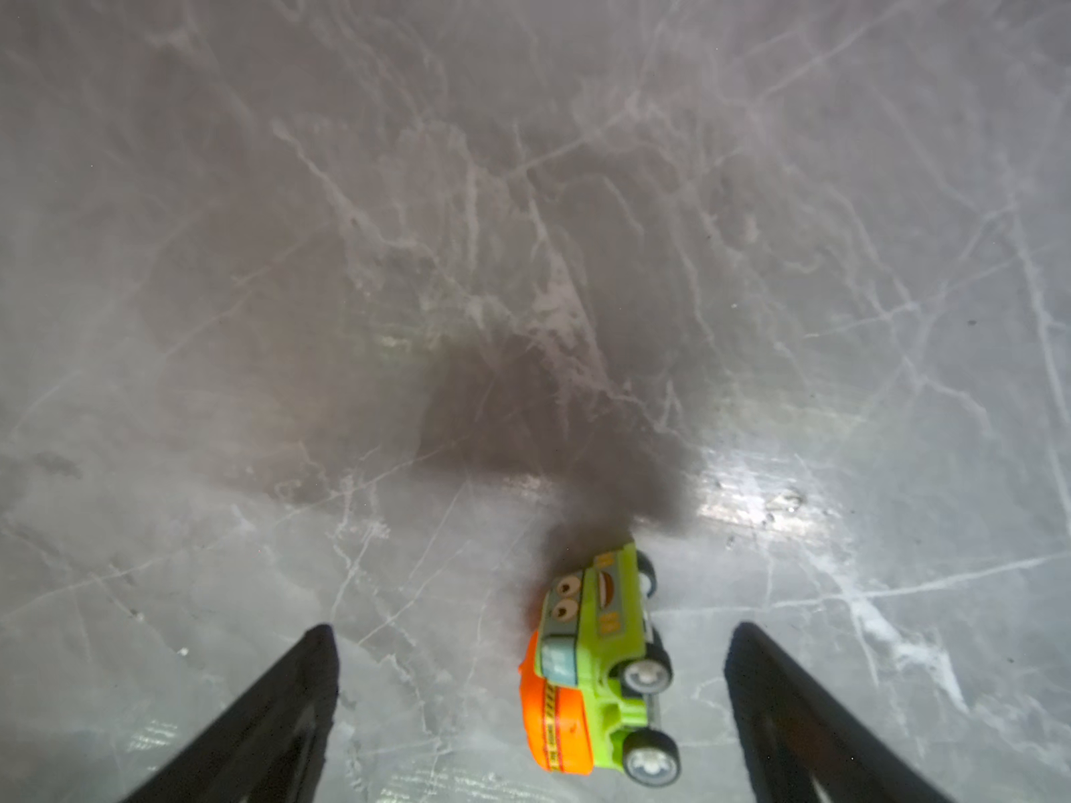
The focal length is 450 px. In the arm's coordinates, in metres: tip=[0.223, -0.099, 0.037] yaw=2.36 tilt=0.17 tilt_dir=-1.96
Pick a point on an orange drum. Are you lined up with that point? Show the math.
Orange drum: pixel (553, 706)
Going straight down, the gripper lands at: (535, 594)
Gap right in the picture: about 0.005 m
Gap up in the picture: about -0.021 m
Picture right, in the arm's axes = (cos(yaw), sin(yaw)) = (cos(2.36), sin(2.36)) = (-0.710, 0.704)
Picture up, in the arm's axes = (-sin(yaw), cos(yaw)) = (-0.704, -0.710)
Move = gap right * picture right + gap up * picture up = 0.005 * (-0.710, 0.704) + (-0.021) * (-0.704, -0.710) = (0.011, 0.018) m
New position = tip + move = (0.223, -0.099) + (0.011, 0.018) = (0.234, -0.081) m
Length of the move = sqrt(0.011^2 + 0.018^2) = 0.021 m
Lined up (within 0.02 m)? 0.021 >= 0.02, so no
